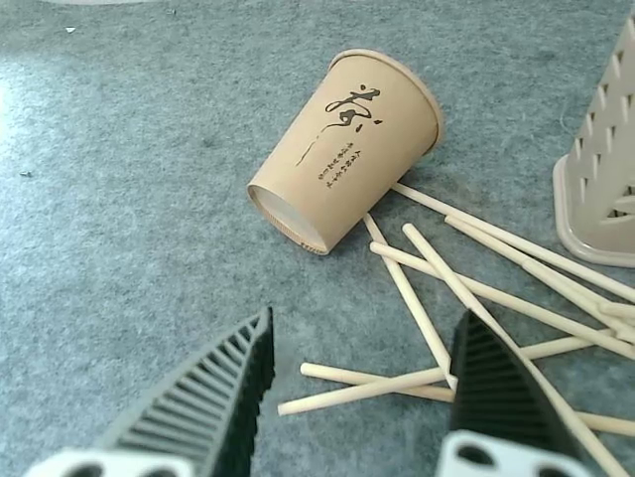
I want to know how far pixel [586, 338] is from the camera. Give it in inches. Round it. 7 inches
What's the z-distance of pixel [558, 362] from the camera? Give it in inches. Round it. 7 inches
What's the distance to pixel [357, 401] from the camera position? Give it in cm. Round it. 19 centimetres
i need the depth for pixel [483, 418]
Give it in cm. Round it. 9 centimetres
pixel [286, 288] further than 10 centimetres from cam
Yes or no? yes
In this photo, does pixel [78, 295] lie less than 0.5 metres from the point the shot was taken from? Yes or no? yes
